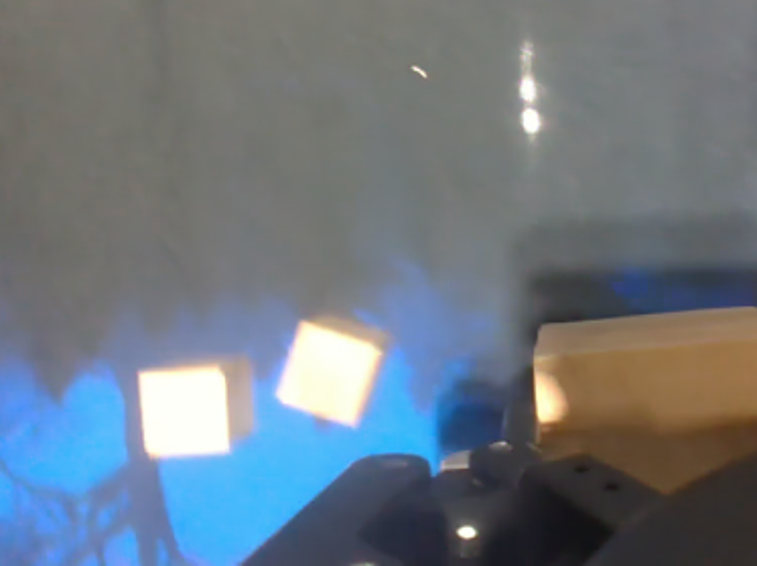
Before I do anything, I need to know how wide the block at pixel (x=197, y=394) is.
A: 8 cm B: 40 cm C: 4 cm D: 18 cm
C
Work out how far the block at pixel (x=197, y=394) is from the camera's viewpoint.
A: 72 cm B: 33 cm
B
